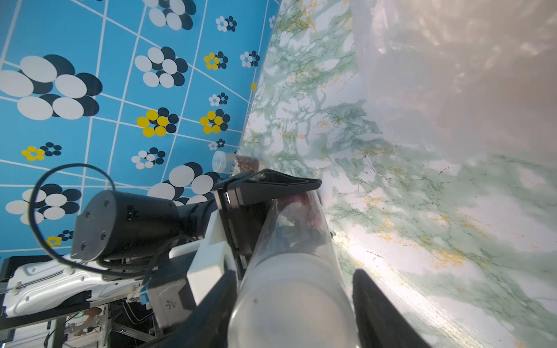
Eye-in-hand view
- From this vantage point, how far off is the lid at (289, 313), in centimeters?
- Maybe 7.6 cm.
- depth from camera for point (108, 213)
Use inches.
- 6.8 in or so.
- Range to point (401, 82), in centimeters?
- Its depth is about 10.7 cm.
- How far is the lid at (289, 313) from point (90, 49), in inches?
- Straight line: 25.5 in.
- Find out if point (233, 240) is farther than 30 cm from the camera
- Nope.
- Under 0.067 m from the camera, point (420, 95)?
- Nope.
